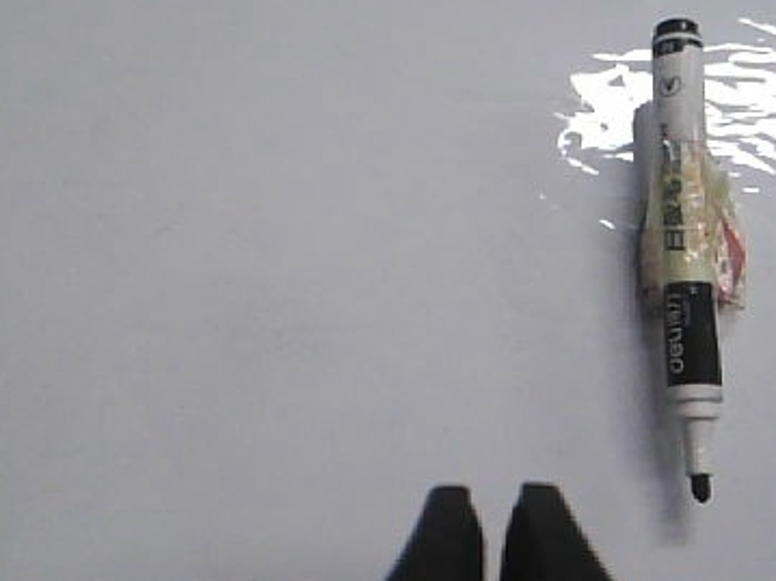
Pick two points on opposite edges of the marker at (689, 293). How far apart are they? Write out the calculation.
True size ≈ 13.5 cm
Endpoints: (677, 18), (698, 499)
Size in the image = √((698 − 677)² + (499 − 18)²) = 481 px
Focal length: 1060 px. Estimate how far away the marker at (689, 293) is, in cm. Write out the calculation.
Distance = focal length × true size / size in the image = 1060 × 13.5 / 481 = 29.8 cm
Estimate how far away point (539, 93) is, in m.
0.333
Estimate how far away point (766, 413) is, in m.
0.298
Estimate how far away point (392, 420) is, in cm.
29.6
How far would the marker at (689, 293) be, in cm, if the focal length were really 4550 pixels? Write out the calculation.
Distance = focal length × true size / size in the image = 4550 × 13.5 / 481 = 127.7 cm
